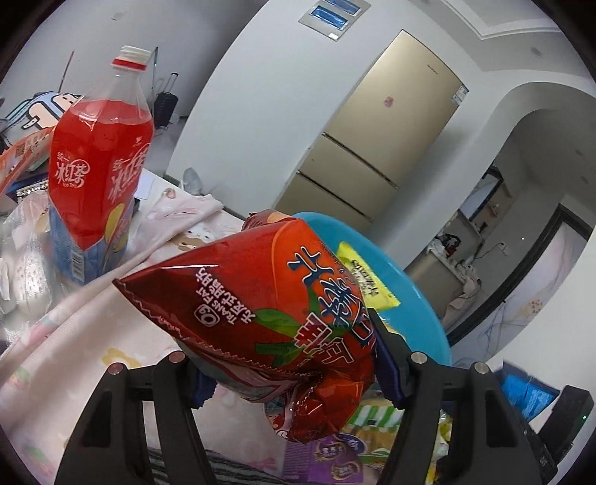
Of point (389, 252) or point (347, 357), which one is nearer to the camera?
point (347, 357)

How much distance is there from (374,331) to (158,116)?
3334 millimetres

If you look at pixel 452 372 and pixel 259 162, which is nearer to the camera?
pixel 452 372

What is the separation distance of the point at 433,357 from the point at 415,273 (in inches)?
57.27

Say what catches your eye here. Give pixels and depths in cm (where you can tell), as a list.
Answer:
- suitcase (166, 108): 222.2 cm
- arched doorway (522, 209)
- tall gold fridge (376, 127): 101.9 cm

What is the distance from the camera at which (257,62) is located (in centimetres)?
121.9

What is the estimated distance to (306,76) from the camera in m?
1.28

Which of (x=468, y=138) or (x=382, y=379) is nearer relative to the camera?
(x=382, y=379)

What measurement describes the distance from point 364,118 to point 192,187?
1.23m

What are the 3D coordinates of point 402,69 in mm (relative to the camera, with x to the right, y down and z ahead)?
(550, -959, 823)

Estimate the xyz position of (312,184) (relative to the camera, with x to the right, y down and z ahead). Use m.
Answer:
(0.079, -0.363, 1.206)

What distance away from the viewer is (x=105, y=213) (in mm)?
133

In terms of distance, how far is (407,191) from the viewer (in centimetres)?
155.1

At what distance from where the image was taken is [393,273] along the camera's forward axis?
46.3 centimetres

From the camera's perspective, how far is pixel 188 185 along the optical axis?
148.8 cm

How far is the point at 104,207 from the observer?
0.420ft

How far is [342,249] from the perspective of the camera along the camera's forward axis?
389mm

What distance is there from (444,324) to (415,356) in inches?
88.81
